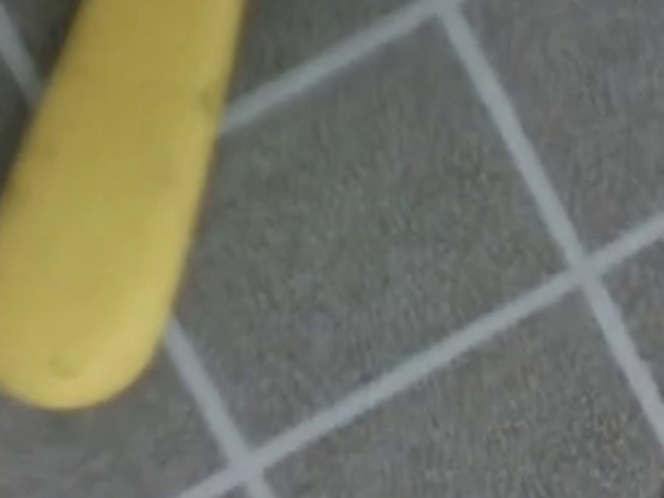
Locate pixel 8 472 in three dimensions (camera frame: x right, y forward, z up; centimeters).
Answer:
(-4.0, 18.0, -2.8)

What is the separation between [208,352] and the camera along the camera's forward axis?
0.603 feet

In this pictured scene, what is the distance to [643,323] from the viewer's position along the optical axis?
0.195 m

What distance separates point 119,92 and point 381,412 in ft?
0.177

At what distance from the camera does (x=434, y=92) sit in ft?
0.613

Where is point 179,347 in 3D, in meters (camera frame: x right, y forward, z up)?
(-0.019, 0.183, -0.013)

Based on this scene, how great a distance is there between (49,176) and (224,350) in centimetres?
3.2

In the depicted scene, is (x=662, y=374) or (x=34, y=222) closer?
(x=34, y=222)

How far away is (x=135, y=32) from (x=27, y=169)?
21 mm

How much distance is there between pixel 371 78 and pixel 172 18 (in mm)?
28

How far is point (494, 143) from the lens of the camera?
0.189m

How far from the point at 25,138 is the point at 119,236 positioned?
0.017m

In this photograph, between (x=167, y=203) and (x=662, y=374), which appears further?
(x=662, y=374)

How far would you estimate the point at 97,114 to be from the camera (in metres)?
0.171

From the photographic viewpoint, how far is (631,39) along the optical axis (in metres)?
0.191

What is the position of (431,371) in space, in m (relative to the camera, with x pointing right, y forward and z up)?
(0.013, 0.190, -0.016)

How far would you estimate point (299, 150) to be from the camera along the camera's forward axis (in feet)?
0.603

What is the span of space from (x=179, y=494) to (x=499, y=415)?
0.043m

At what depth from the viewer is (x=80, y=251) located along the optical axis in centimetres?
17.1

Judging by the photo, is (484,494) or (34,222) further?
(484,494)

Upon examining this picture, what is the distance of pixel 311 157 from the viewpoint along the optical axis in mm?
184
